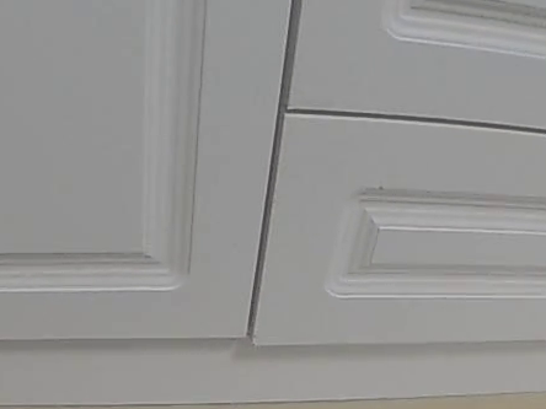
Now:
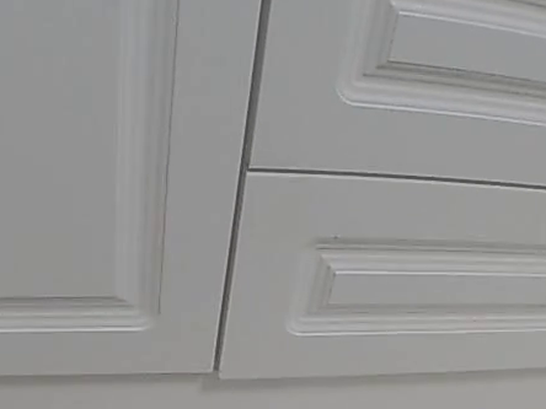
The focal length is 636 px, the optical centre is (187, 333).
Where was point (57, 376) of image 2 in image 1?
[79, 341]
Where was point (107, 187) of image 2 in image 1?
[133, 130]
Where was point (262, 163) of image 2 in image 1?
[302, 104]
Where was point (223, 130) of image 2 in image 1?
[259, 67]
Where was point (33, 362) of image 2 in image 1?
[54, 326]
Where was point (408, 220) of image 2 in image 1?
[458, 171]
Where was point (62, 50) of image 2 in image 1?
out of view
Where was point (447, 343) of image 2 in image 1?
[496, 309]
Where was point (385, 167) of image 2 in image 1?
[434, 111]
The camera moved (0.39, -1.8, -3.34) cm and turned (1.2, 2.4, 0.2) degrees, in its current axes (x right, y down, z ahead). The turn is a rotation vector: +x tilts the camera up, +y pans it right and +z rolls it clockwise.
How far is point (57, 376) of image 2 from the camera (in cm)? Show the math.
Same point in image 1: (79, 341)
Lens distortion: small
Without the rotation = (79, 341) rotated by (-1.2, -2.4, -0.2) degrees = (51, 355)
Shift in y = 355 - 376 = -21 px
Pixels from centre = 355 - 333 = 22 px
Depth = (focal length · move down - pixels from centre · move ahead) / shift = (636 · (-1.8) - 22 · (-3.34)) / (-21) = (-1144.8 - (-73.48)) / (-21) = -1071.32 / (-21) = 51.0 cm
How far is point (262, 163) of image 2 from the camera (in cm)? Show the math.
Same point in image 1: (302, 104)
Lens distortion: too large to triangulate
Depth by eye ≈ 39.0 cm
